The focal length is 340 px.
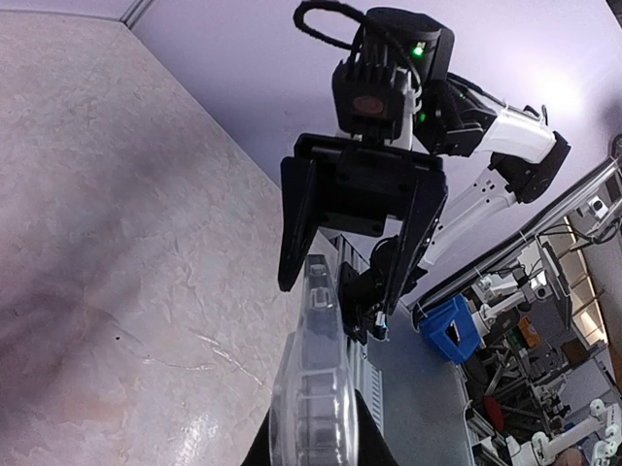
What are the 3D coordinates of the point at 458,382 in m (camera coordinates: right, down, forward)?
(0.405, 0.414, 0.831)

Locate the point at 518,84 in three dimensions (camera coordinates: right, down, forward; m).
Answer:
(0.443, -0.319, 0.597)

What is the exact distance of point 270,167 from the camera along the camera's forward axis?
0.744m

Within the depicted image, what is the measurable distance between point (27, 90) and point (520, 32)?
85.5 centimetres

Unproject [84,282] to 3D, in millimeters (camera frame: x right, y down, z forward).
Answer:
(-186, 41, 236)

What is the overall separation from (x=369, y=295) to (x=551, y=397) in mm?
3500

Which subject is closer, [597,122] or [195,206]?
[195,206]

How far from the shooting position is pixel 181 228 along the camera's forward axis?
1.252 feet

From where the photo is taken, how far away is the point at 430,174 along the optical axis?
0.205m

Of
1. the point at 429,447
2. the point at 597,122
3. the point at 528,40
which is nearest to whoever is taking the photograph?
the point at 429,447

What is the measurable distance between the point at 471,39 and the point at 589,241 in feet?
1.726

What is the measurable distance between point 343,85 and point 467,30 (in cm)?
62.3

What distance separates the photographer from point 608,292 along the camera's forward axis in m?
3.628

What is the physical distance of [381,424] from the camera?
436 millimetres

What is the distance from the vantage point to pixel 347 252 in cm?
77.8

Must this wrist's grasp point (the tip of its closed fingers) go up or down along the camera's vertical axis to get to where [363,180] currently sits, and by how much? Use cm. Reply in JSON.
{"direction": "up", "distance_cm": 8.4}

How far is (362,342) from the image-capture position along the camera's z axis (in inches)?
21.47

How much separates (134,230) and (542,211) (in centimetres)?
85.5

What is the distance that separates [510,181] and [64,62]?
682 mm

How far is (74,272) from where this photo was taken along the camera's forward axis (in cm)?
23.3

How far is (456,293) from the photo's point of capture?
81.3 cm

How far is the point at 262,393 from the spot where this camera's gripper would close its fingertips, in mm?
259

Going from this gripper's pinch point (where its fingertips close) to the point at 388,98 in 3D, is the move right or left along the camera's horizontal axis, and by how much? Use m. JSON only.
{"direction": "right", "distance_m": 0.034}

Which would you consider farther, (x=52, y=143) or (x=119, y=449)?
(x=52, y=143)

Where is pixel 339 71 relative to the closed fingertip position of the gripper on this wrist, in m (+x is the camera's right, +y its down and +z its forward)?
(0.012, -0.126, 0.052)

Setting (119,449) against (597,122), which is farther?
(597,122)

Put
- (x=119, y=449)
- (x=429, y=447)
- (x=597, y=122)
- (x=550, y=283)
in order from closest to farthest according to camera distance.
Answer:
(x=119, y=449)
(x=429, y=447)
(x=597, y=122)
(x=550, y=283)
